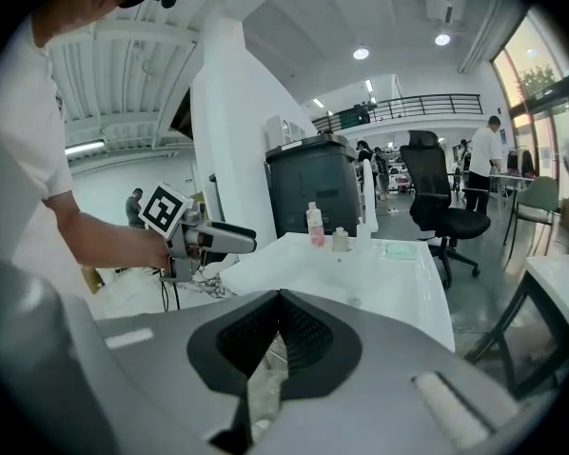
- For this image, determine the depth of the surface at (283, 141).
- 189.0 cm
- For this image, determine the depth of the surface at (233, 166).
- 70.8 cm
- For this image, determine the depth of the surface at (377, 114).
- 376.5 cm
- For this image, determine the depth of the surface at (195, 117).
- 124.3 cm
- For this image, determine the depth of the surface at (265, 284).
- 46.0 cm
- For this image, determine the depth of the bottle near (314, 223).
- 62.6 cm
